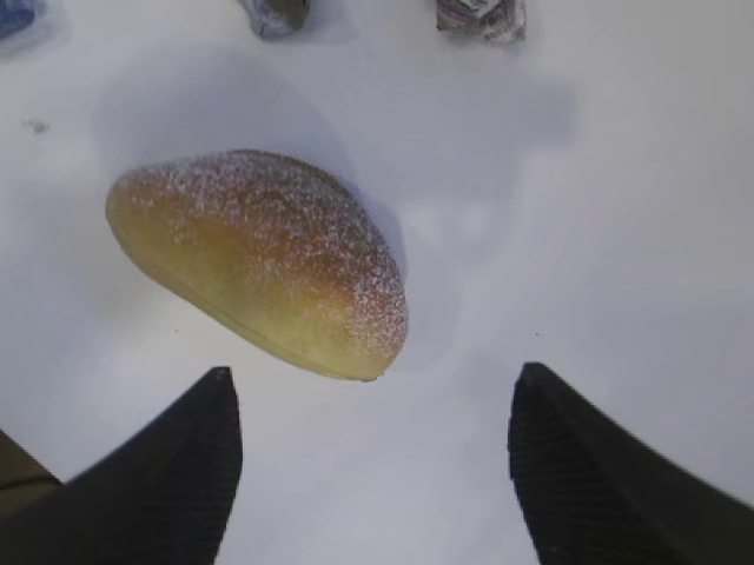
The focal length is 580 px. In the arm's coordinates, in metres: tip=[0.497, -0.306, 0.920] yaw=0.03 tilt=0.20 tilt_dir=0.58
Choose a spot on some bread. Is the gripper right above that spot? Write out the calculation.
Bread: at (255, 236)
Going straight down, the gripper lands at: (332, 274)
Error right in the image ≈ -0.024 m
Error up in the image ≈ 0.014 m
Image right, in the arm's axes = (cos(yaw), sin(yaw)) = (cos(0.03), sin(0.03)) = (1.000, 0.030)
Image up, in the arm's axes = (-sin(yaw), cos(yaw)) = (-0.030, 1.000)
Move = error right × image right + error up × image up = -0.024 × (1.000, 0.030) + 0.014 × (-0.030, 1.000) = (-0.024, 0.013) m
Goal = tip + move = (0.497, -0.306) + (-0.024, 0.013) = (0.473, -0.293) m
Distance to move = √((-0.024)² + 0.013²) = 0.027 m
Lined up (within 0.02 m)? 0.027 ≥ 0.02, so no
